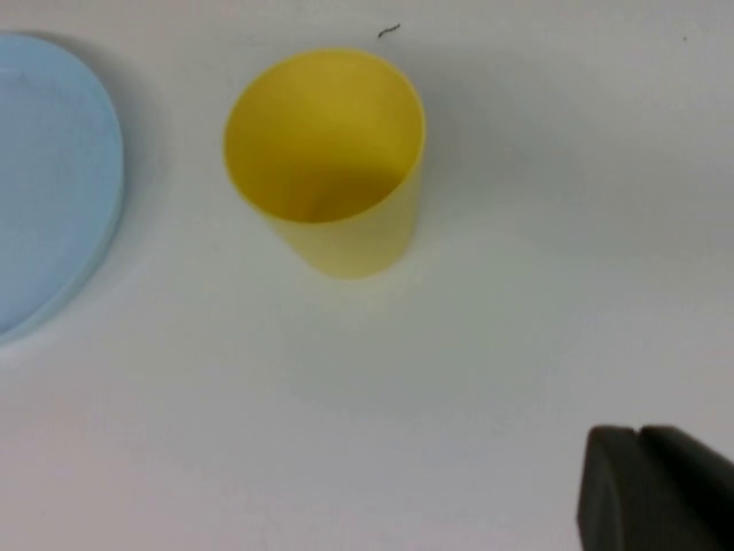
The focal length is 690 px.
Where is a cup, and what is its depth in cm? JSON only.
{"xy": [327, 161], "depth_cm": 33.0}
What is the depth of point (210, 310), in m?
0.342
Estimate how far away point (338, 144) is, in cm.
32.2
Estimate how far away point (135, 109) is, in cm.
38.6
